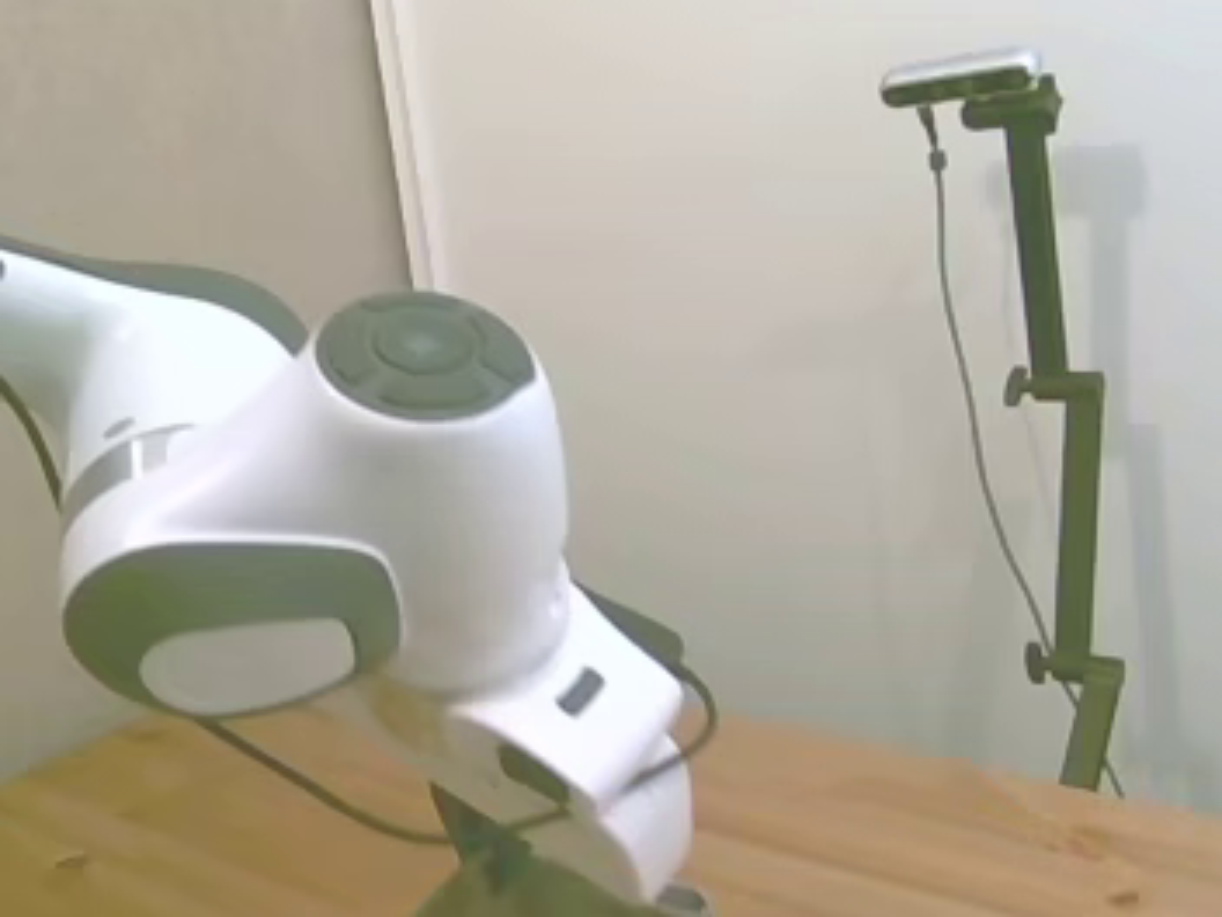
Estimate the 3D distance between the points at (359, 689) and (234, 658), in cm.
16.5
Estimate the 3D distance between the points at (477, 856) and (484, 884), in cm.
2.9
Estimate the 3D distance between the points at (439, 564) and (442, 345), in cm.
7.3
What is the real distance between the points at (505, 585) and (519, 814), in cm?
15.2
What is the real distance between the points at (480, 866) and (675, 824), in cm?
15.1
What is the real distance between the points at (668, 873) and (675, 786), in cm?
4.4
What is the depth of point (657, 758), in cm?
53.5
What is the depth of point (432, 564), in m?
0.454
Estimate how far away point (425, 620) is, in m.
0.476
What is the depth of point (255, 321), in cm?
52.1
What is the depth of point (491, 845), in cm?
63.6
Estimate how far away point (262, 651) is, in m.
0.444
